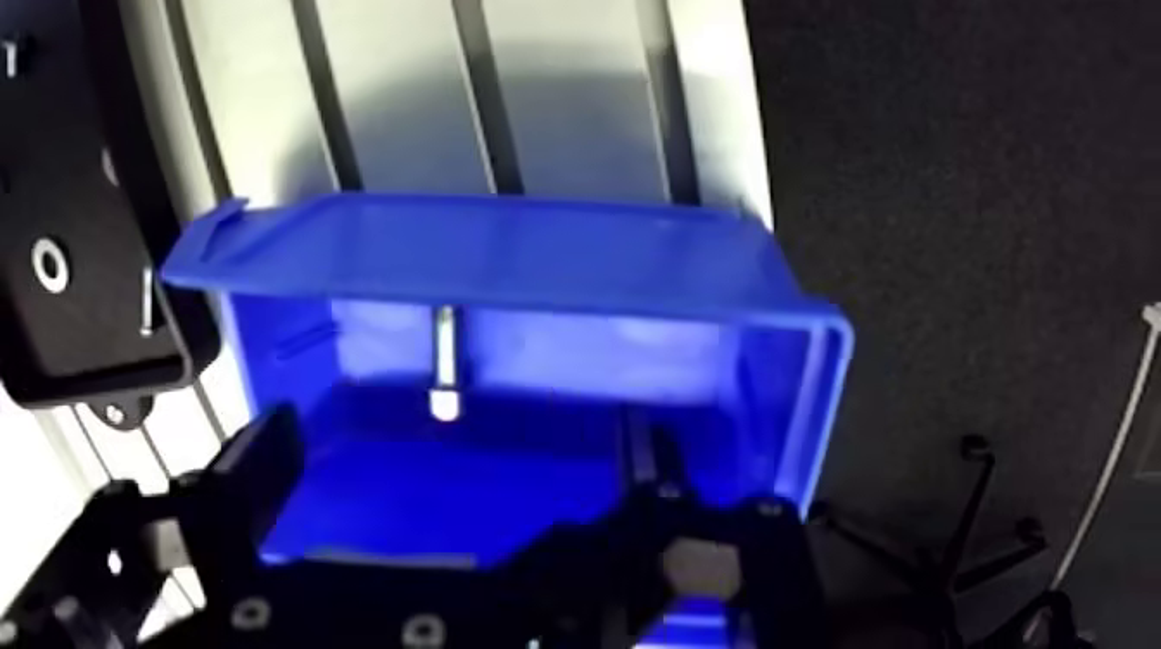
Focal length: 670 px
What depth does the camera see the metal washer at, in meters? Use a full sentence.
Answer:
The image puts the metal washer at a depth of 0.211 metres.
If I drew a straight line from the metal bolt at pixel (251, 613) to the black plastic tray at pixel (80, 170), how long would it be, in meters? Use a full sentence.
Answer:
The black plastic tray at pixel (80, 170) lies at a distance from the metal bolt at pixel (251, 613) of about 0.209 metres.
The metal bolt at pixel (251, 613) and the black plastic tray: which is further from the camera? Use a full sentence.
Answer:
Depth comparison of the metal bolt at pixel (251, 613) and the black plastic tray: the farther is the black plastic tray.
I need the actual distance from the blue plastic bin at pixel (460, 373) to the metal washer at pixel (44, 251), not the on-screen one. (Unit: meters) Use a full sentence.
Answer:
The blue plastic bin at pixel (460, 373) and the metal washer at pixel (44, 251) are 0.193 metres apart.
